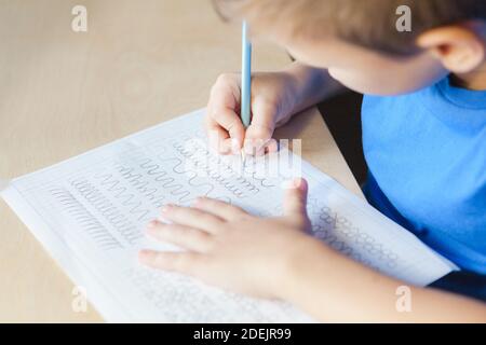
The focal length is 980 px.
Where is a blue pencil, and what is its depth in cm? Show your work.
Location: (245, 78)
Edges: (245, 22), (246, 127)
Size in pixels = sqrt((246 - 245)^2 + (127 - 22)^2) = 105 px
Real size: about 9.5 cm
Depth = focal length * real size / size in pixels = 980 * 9.5 / 105 = 88.7 cm
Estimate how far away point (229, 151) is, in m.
0.88
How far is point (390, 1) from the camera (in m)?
0.72
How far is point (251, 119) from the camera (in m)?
0.89
